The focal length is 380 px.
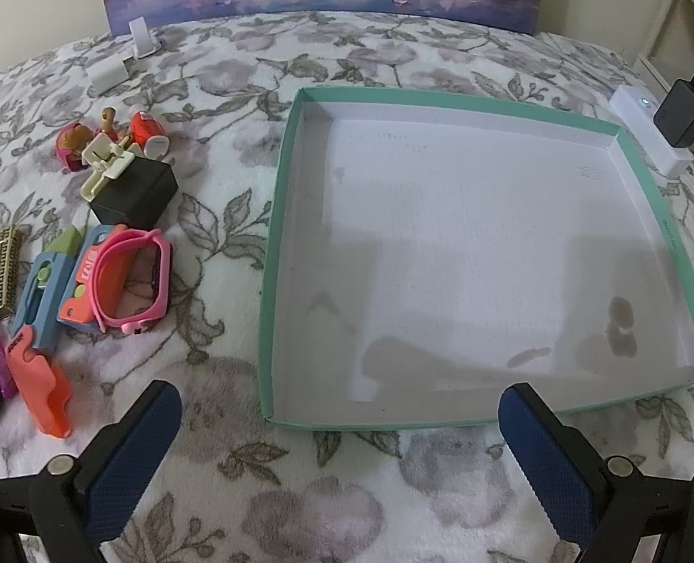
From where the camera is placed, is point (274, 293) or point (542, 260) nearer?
point (274, 293)

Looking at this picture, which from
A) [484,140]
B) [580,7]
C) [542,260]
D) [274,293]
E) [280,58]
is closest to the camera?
[274,293]

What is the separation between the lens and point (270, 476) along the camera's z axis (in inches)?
6.65

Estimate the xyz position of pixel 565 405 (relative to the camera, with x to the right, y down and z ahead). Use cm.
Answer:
(12.5, 7.1, 18.5)

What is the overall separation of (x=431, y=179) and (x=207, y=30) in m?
0.347

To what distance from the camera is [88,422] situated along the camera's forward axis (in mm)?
173

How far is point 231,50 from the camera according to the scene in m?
0.338

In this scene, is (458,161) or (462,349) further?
(458,161)

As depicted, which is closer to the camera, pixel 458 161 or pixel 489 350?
pixel 489 350

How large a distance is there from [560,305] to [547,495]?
0.545 feet

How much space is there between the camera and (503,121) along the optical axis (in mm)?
276

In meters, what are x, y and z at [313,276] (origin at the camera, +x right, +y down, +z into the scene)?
(-0.019, -0.003, 0.218)

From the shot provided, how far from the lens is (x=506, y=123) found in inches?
10.90

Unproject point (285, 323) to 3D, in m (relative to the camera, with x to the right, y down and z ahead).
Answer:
(-0.033, 0.023, 0.205)

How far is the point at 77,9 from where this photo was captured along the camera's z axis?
0.361 meters

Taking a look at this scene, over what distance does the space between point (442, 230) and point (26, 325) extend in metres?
0.274

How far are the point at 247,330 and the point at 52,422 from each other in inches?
5.10

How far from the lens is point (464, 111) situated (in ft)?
0.892

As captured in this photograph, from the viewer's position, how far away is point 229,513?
15.8 cm

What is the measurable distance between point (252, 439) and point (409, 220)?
0.158m

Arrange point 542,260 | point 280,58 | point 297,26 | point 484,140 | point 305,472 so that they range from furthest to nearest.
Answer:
1. point 297,26
2. point 280,58
3. point 484,140
4. point 542,260
5. point 305,472

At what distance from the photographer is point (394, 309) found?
21.0cm

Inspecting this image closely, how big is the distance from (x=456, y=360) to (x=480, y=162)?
0.152 meters
